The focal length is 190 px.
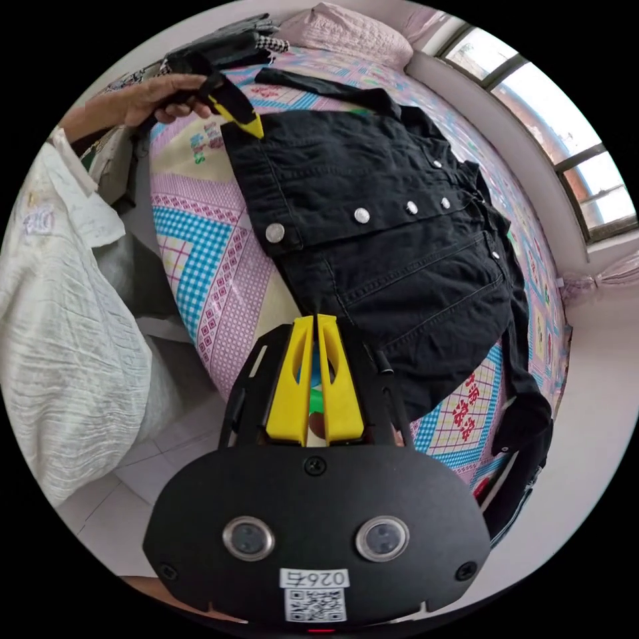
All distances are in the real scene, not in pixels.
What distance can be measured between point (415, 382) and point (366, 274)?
13.4 cm

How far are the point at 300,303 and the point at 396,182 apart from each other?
0.742ft

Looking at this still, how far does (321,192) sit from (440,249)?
0.18 metres

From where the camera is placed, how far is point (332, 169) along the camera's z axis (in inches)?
7.43

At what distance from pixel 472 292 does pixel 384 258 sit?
0.16 m

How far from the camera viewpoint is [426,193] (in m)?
0.23

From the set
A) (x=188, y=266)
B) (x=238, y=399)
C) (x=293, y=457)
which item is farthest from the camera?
(x=188, y=266)

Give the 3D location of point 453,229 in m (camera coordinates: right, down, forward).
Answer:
(0.217, -0.154, 0.236)

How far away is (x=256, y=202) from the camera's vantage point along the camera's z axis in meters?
0.17

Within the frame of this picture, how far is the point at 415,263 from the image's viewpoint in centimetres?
20.5

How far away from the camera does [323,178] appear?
184 millimetres

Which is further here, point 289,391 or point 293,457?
point 289,391

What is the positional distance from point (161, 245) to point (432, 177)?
0.44 m

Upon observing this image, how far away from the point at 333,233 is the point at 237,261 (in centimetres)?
10.5

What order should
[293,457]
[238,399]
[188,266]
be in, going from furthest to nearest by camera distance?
[188,266], [238,399], [293,457]

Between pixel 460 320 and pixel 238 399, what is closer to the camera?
pixel 238 399

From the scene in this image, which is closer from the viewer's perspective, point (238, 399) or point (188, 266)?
point (238, 399)

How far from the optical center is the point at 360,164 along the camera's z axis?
0.20 metres

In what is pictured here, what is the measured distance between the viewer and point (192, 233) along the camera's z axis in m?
0.17

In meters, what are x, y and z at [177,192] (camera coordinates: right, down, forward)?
(-0.184, -0.169, 0.162)

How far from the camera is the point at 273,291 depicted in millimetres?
189

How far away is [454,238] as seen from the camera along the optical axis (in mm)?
233

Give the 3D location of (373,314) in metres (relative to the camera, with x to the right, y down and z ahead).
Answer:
(0.056, -0.011, 0.189)
